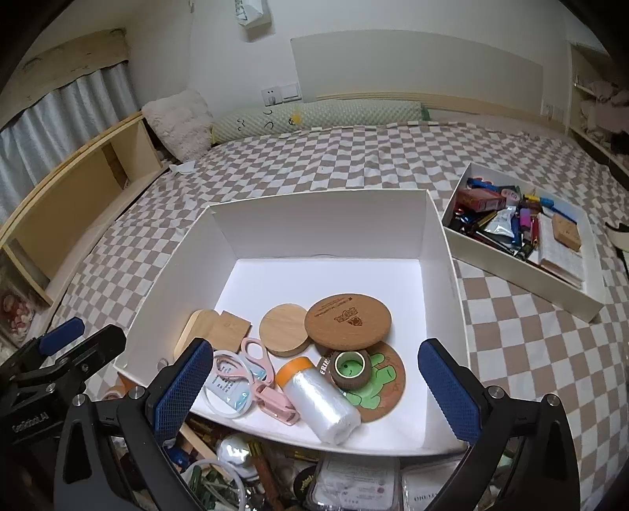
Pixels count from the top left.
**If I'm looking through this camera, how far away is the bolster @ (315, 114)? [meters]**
~0.790m

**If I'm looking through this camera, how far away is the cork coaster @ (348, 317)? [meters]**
~0.265m

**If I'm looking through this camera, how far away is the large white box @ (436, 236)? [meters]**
~0.222m

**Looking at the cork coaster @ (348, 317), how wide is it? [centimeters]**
~9.7cm

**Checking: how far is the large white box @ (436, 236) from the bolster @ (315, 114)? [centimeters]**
~80.7cm

